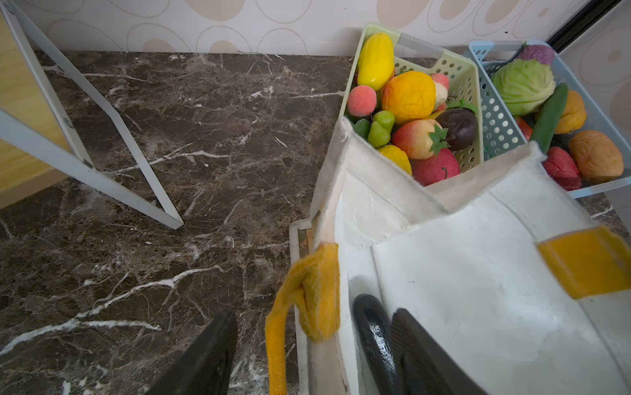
[request] Determine how far the end effector tips are from the dark eggplant at [372, 342]. Measure in centimetres. Use a full sentence.
[reply] Measured at the fingertips, my distance to the dark eggplant at [372, 342] is 20.0 centimeters.
